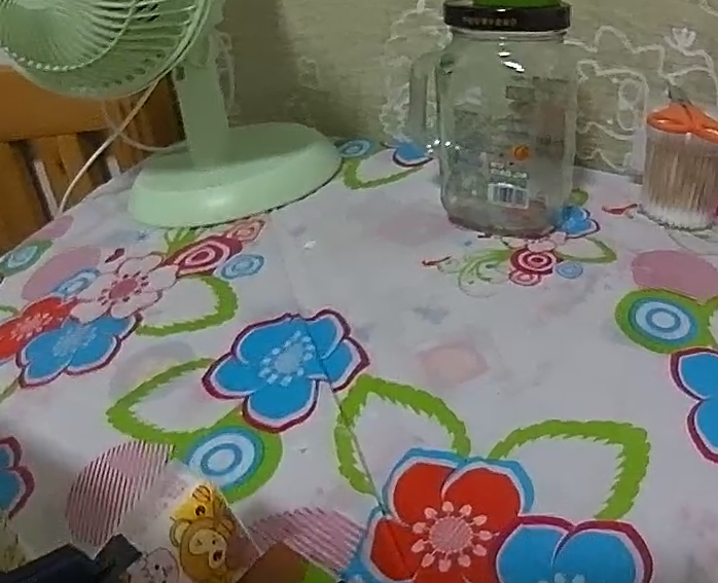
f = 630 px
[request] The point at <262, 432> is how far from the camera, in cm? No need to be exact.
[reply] approximately 26 centimetres
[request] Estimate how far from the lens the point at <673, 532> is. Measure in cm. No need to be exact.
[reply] approximately 19 centimetres
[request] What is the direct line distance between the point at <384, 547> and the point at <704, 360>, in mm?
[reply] approximately 178 millimetres
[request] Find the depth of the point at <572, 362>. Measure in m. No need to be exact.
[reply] approximately 0.28 metres
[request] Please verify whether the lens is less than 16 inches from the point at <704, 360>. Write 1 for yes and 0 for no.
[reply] 1
